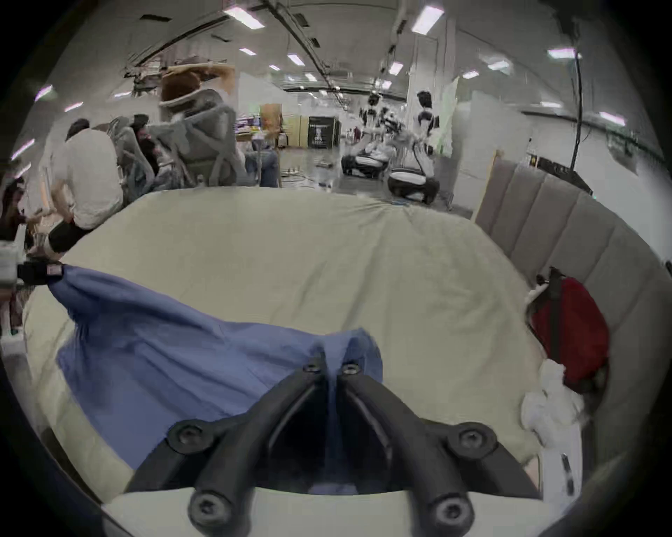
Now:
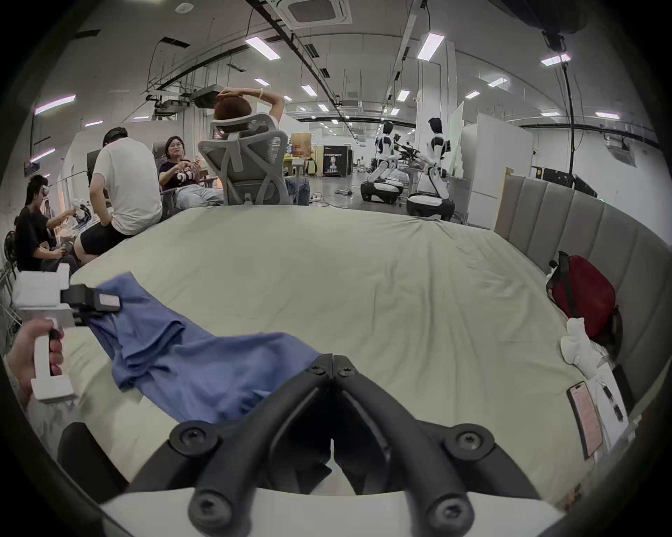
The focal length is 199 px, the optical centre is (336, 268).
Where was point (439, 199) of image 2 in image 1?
[423, 177]
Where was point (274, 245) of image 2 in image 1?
[195, 245]
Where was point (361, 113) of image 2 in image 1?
[350, 85]
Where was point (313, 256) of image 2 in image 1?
[227, 260]
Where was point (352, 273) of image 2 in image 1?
[256, 289]
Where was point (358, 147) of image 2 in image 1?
[347, 118]
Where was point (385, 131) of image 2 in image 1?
[371, 103]
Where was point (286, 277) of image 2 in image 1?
[187, 292]
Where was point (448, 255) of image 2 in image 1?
[401, 258]
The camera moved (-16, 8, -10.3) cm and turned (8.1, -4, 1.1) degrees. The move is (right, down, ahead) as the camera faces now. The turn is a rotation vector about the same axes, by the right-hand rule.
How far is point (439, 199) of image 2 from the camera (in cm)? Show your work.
In image 1: (423, 177)
Lens distortion: too large to triangulate
Depth by eye ≈ 247.1 cm
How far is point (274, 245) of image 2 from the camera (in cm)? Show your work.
In image 1: (195, 245)
Lens distortion: too large to triangulate
Depth by eye ≈ 58.7 cm
